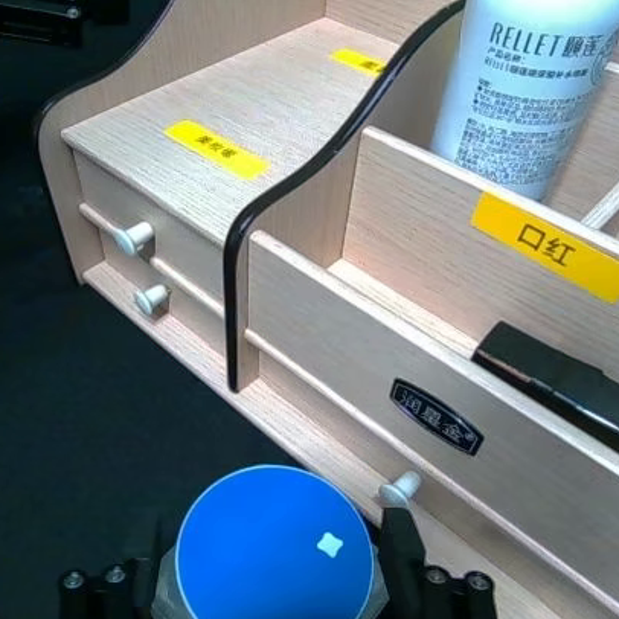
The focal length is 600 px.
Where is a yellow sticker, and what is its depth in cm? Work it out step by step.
Location: (529, 235)
Endpoints: (543, 264), (561, 230)
Apparent size = √((561 - 543)² + (264 - 230)²) = 38 px
Physical size ≈ 1.2 cm
Distance = focal length · physical size / apparent size = 600 · 1.2 / 38 = 18.9 cm
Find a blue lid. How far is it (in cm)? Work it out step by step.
Location: (275, 563)
Endpoints: (176, 558), (372, 558)
Apparent size = 372 - 176 = 196 px
Physical size ≈ 5.3 cm
Distance = focal length · physical size / apparent size = 600 · 5.3 / 196 = 16.2 cm
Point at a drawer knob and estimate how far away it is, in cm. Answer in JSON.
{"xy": [133, 238], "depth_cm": 24.0}
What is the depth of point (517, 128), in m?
0.18
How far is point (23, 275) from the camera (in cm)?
31.5
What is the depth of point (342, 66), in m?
0.29
